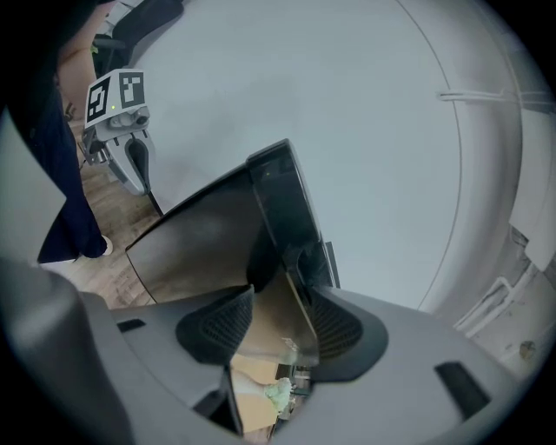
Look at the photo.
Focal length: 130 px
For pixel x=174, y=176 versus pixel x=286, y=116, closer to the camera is pixel x=286, y=116.
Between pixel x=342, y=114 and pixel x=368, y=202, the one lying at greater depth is pixel x=368, y=202.
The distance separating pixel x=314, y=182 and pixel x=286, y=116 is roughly 0.322 meters.
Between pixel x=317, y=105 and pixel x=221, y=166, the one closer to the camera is pixel x=317, y=105.
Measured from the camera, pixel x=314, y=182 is 0.597 meters away.
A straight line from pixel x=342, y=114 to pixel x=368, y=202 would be 0.429 meters long.
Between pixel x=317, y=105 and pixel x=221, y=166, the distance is 0.548 meters.
